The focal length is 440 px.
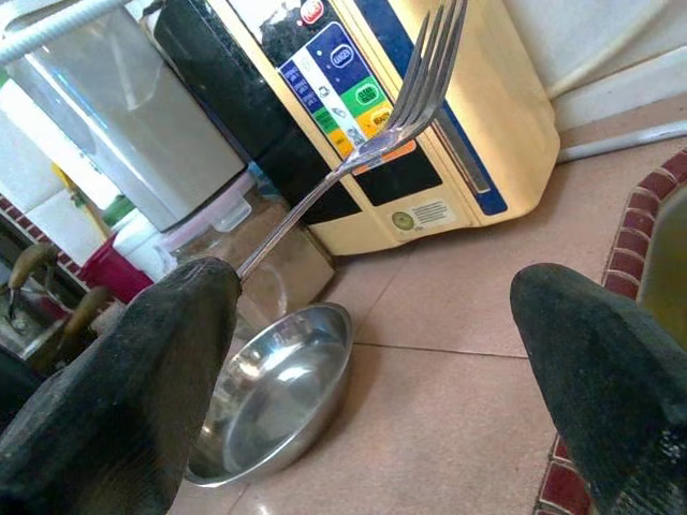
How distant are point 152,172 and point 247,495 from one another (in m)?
0.27

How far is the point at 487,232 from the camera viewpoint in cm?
34.6

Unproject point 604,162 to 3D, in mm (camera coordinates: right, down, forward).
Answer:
(199, -68, 323)

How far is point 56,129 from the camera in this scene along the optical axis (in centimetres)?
41.5

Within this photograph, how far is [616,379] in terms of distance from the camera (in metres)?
0.07

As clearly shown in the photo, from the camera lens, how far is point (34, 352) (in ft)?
1.38

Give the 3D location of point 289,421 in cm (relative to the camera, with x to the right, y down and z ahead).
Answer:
(-3.9, 12.5, 31.8)

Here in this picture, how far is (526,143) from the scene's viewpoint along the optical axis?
29.6 cm

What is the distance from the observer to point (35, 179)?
23.27 inches

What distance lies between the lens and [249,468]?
261mm

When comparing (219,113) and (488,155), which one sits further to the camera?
(219,113)

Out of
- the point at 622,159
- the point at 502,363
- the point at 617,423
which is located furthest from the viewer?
the point at 622,159

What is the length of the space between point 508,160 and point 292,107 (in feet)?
0.54

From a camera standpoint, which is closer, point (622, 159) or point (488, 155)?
point (488, 155)

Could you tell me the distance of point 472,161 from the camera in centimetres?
28.6

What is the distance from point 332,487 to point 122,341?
0.22 m
